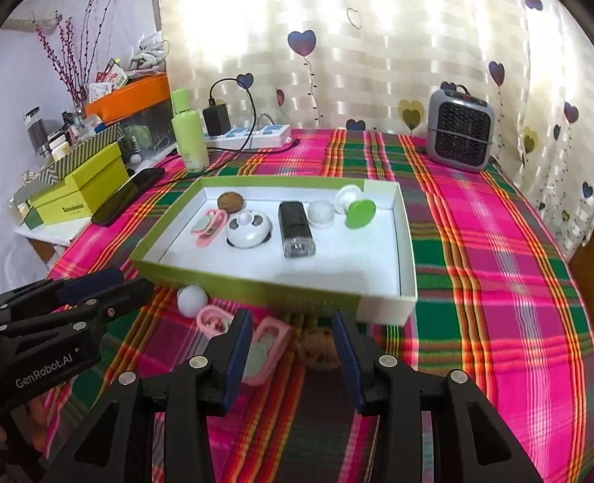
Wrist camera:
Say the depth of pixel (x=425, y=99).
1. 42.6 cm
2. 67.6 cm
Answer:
1
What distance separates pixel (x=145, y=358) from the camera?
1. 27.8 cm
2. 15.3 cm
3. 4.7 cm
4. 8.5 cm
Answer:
2
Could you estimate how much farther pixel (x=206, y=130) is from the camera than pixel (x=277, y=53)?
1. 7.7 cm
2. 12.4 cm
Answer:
2
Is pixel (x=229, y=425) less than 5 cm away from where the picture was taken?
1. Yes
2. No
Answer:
2
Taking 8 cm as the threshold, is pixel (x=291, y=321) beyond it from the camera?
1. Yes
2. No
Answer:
1
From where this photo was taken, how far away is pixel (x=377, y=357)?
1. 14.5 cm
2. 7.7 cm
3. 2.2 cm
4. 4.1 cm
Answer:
2
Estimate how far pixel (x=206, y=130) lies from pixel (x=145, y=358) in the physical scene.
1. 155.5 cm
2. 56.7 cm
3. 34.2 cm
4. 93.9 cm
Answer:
2
